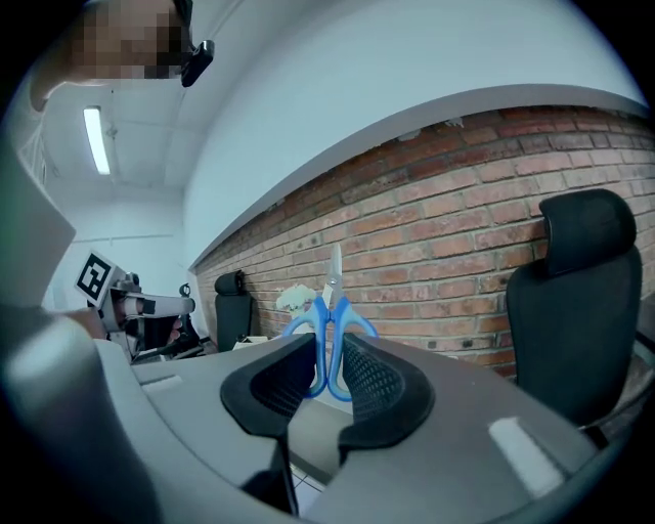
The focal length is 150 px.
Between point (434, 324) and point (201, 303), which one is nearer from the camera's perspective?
point (434, 324)

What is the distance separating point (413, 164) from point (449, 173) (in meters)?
0.106

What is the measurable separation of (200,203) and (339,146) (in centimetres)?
169.5

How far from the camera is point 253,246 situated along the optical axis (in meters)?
0.909

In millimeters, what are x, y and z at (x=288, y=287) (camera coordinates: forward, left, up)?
(740, 199, -140)

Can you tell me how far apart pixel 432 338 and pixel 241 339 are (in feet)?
2.243

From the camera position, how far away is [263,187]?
572 mm

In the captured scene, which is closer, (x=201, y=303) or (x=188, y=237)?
(x=188, y=237)

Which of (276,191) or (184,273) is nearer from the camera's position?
(276,191)

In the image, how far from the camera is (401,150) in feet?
1.278

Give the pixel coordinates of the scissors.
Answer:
(330, 326)

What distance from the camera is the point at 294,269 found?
70.3 cm

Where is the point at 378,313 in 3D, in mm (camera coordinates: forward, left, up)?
(486, -166, -184)

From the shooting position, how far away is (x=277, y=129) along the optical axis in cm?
50.4

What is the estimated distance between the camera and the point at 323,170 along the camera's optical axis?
0.494 metres

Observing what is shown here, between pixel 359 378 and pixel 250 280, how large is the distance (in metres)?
1.052

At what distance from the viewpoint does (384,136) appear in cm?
35.0

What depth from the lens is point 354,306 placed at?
0.536 metres
